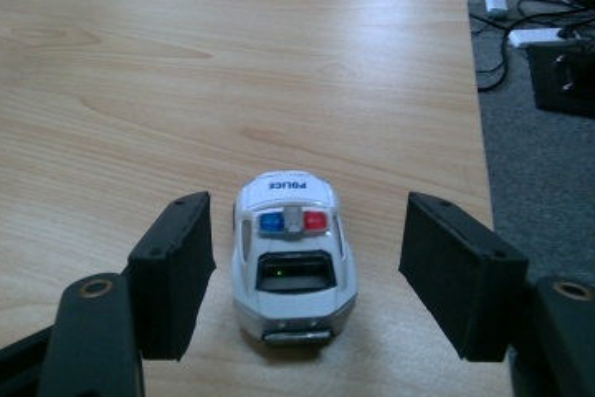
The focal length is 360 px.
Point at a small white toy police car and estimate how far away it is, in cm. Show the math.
Position in the image: (293, 265)
Edge pixels: (233, 257), (352, 257)
Size in the image = 352 - 233 = 119 px
Physical size: about 3.7 cm
Distance from the camera = focal length * physical size / size in the image = 360 * 3.7 / 119 = 11.2 cm
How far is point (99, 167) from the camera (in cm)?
16.7
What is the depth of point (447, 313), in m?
0.08
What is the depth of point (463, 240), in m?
0.07
